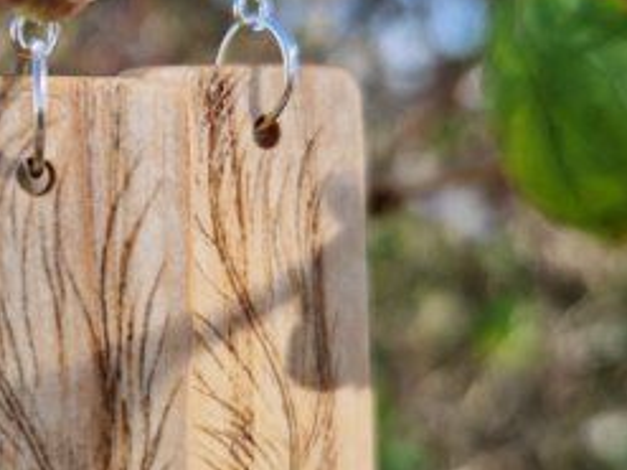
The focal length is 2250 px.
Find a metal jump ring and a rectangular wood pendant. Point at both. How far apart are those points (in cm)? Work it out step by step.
Metal jump ring: at (36, 57), depth ≈ 13.2 cm
Rectangular wood pendant: at (24, 445), depth ≈ 13.3 cm
Offset across the image ≈ 2.3 cm
Depth offset = 13.3 - 13.2 = 0.1 cm
Distance = sqrt(offset across the image^2 + depth offset^2) = sqrt(2.3^2 + 0.1^2) = 2.3 cm
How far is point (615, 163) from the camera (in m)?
0.15
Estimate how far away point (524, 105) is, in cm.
15.3
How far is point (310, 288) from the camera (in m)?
0.15
